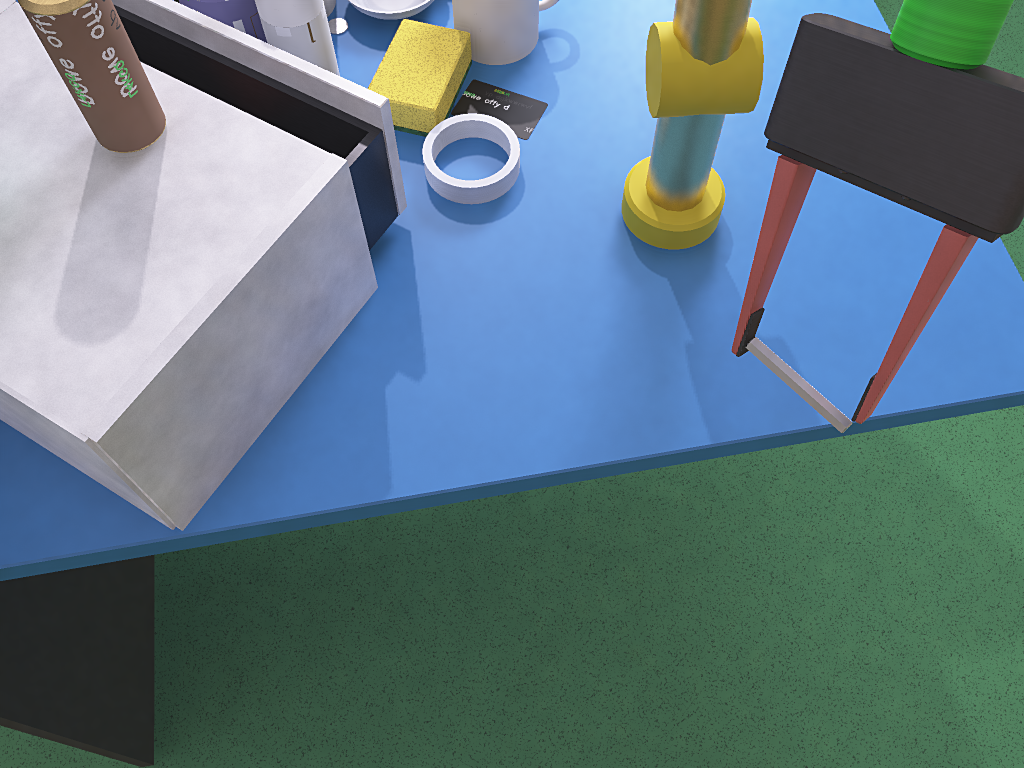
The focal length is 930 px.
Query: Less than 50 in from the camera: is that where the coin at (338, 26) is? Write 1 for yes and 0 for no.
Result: 1
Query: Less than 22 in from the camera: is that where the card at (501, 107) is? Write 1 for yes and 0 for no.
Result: 0
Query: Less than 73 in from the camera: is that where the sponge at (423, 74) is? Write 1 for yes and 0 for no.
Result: 1
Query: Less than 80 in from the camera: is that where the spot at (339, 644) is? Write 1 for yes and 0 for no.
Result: 1
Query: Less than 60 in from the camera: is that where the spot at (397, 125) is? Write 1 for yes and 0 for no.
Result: 1
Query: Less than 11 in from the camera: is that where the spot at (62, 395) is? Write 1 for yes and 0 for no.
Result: 0
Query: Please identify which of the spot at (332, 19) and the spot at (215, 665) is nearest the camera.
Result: spot at (332, 19)
